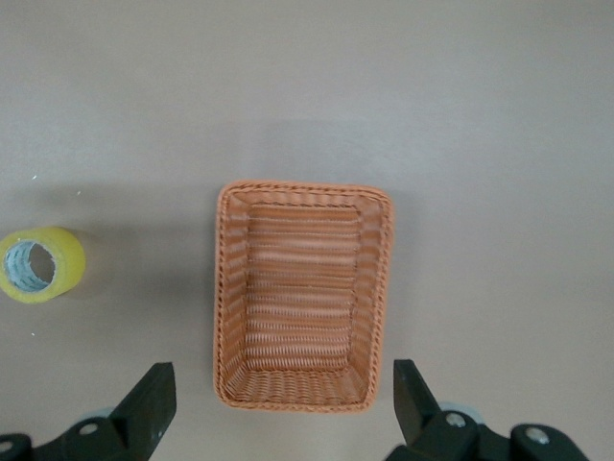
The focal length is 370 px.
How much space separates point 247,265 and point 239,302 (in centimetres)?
5.7

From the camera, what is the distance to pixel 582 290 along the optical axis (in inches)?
23.06

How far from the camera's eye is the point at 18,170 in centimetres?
56.3

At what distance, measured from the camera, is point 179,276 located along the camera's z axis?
23.05 inches

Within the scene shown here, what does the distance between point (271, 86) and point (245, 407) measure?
0.47m

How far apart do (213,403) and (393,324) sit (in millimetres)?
326

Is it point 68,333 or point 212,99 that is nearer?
point 212,99

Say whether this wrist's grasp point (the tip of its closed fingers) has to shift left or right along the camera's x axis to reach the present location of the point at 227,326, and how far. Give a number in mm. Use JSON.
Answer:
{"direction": "left", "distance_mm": 110}

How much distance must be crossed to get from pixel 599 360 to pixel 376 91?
1.849 ft

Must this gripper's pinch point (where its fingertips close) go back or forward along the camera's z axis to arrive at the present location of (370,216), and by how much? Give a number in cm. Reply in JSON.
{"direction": "forward", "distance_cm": 38.4}

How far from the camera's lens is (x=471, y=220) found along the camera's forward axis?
57.1 cm

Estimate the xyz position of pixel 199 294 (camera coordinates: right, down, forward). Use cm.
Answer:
(-17.5, 9.9, 58.9)

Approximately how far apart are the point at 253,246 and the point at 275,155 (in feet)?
0.47

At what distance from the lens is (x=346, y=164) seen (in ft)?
1.84

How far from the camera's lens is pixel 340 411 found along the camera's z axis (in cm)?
55.3

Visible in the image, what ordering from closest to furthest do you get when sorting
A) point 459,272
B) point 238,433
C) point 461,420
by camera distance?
1. point 461,420
2. point 459,272
3. point 238,433

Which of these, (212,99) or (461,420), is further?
(212,99)

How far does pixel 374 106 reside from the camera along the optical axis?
0.55 m

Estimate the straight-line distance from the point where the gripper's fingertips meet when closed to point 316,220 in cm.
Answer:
41.4

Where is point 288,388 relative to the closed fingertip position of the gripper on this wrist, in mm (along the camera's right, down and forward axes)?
(-22, 185, 415)

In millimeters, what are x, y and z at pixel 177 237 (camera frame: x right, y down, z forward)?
(-205, 9, 577)

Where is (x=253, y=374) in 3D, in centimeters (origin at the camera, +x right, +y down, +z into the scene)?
(-9.0, 22.9, 59.8)

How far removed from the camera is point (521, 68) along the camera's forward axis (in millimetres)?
538

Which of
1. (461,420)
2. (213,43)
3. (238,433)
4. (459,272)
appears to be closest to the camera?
(461,420)

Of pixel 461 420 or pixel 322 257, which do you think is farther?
pixel 322 257

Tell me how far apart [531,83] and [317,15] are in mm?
329

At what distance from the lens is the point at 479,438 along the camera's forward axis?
0.10 m
